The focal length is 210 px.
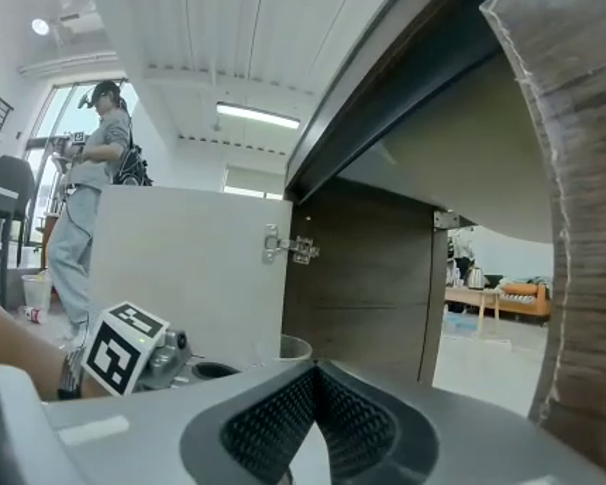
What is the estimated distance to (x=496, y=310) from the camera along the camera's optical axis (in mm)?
1727

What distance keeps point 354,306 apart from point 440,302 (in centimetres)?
28.5

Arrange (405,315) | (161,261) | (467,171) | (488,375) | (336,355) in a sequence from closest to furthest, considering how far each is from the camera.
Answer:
(467,171) < (161,261) < (336,355) < (405,315) < (488,375)

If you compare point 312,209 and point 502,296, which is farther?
point 502,296

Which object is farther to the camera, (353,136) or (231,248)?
(231,248)

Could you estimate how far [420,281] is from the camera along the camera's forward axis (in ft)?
1.632

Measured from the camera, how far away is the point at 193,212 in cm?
35.4

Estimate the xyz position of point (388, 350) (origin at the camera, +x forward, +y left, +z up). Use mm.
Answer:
(451, -206, -261)

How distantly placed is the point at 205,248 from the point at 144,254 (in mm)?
117

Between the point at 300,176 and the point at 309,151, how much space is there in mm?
68

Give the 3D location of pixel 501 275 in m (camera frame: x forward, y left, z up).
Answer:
(2.817, -3.467, -0.523)

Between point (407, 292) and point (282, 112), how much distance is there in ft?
11.564

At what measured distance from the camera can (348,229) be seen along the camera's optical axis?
17.66 inches

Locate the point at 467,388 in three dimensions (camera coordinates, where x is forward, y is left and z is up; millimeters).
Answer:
(816, -900, -796)

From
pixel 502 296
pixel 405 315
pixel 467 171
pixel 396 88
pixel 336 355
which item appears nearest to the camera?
pixel 396 88

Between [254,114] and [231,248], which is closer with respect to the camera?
[231,248]

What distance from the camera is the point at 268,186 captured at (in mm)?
4852

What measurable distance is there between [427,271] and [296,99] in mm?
3054

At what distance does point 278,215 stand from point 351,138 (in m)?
0.211

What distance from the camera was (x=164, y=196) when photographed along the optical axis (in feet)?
1.141

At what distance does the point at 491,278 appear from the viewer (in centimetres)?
294.4

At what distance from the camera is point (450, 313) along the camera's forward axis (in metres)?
2.589

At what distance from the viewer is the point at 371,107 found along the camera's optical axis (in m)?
0.156
